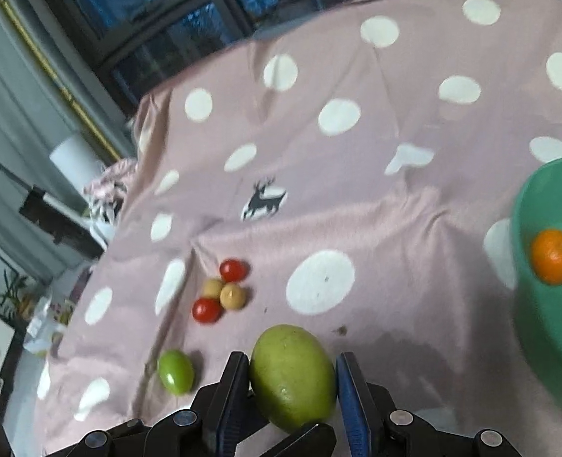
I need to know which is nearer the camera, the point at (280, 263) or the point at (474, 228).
the point at (474, 228)
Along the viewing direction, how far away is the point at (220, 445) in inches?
2.5 inches
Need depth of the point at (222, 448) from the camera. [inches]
2.5 inches
